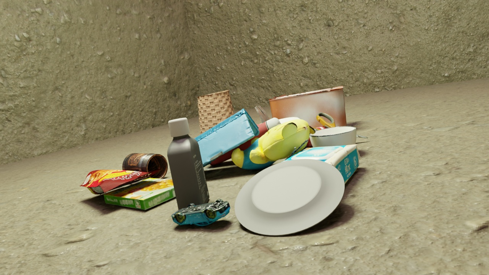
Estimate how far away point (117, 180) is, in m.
0.825
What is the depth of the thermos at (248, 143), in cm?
101.0
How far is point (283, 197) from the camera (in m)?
0.550
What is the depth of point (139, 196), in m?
0.797
